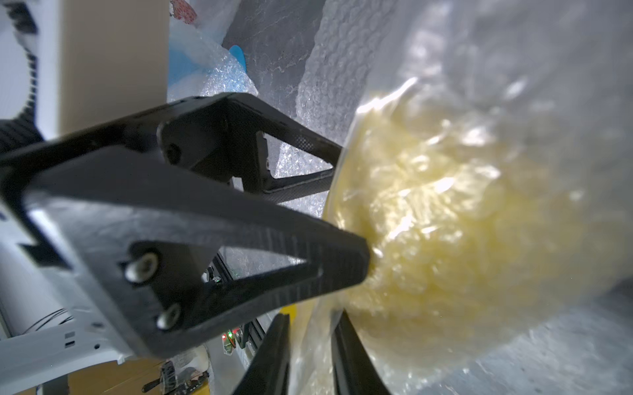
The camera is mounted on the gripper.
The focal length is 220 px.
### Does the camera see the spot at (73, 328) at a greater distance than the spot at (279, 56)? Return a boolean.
true

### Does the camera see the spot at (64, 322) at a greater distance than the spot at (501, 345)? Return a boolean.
true

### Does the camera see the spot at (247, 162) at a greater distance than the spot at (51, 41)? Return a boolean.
true

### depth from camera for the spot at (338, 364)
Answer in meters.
0.073 m

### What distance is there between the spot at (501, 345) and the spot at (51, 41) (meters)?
0.209 m

